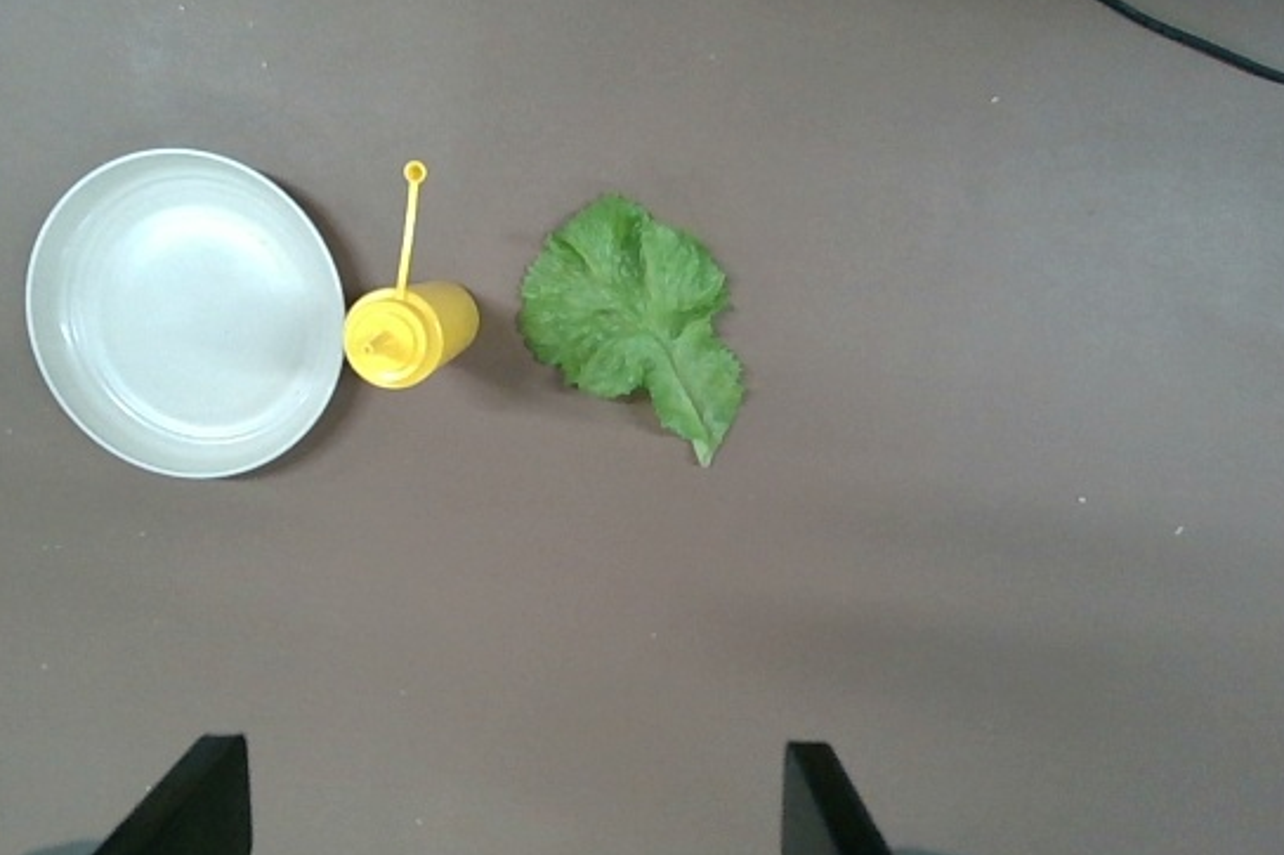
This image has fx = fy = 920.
Question: is the green lettuce leaf thinner than 11 cm across
(Y/N)
Answer: N.

Question: Measure the straight-line distance from the smooth pale plate at (182, 282) to the green lettuce leaf at (621, 294). Round it.
Answer: 27 cm.

Question: What's the range from the camera to the green lettuce leaf? Round it.
Answer: 55 cm.

